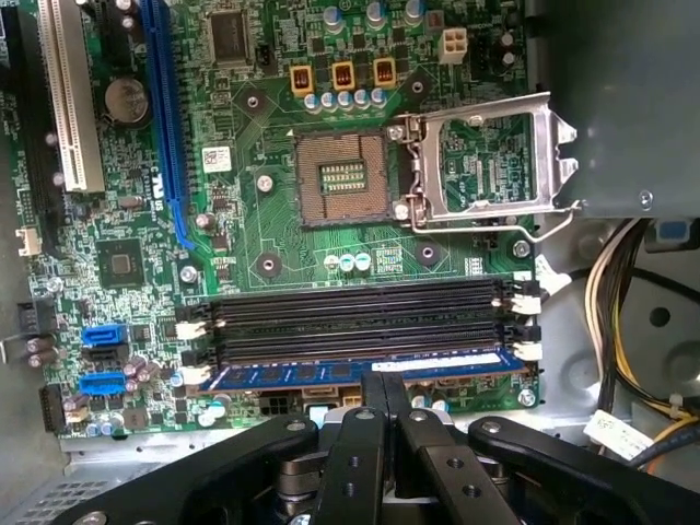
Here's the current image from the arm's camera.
Prompt: From where the camera sits, does point [510, 411] lie nearer than point [293, 89]? Answer yes or no.
Response: no

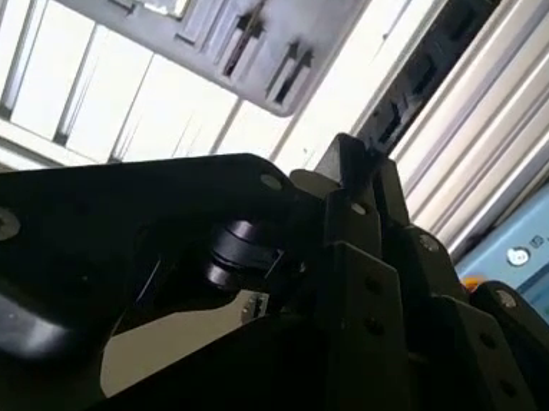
Prompt: From where the camera sits, does point [265, 27] lie nearer than point [453, 19]? Answer yes or no.
Response: no

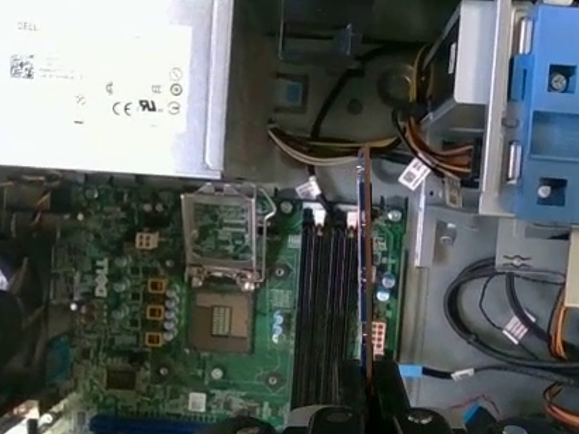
Prompt: From where the camera sits, does point [131, 362] lie nearer than point [350, 47]? Answer yes or no.
Response: no

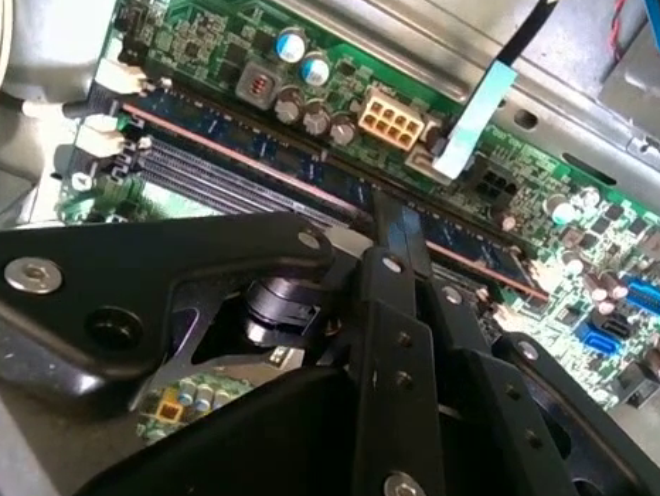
Prompt: From where the camera sits, does point [302, 394] lie nearer than point [412, 196]? Answer yes or no.
Response: yes

